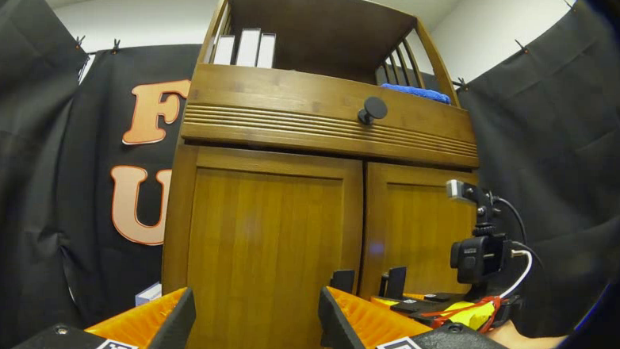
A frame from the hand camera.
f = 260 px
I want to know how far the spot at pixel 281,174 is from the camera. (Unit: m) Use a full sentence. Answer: The spot at pixel 281,174 lies at roughly 0.345m from the camera.
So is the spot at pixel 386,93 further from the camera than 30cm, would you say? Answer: Yes
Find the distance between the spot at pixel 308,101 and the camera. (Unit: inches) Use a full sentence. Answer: The estimated depth of the spot at pixel 308,101 from the camera is 15.0in.
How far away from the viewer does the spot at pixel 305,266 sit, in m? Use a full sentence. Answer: In camera coordinates, the spot at pixel 305,266 has a depth of 0.329m.
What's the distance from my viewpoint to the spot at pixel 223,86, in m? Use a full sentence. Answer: Looking through the camera, the spot at pixel 223,86 is about 0.354m away.
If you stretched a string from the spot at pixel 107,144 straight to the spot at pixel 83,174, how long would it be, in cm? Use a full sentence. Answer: Measured in 3D, the distance from the spot at pixel 107,144 to the spot at pixel 83,174 is 16.6cm.
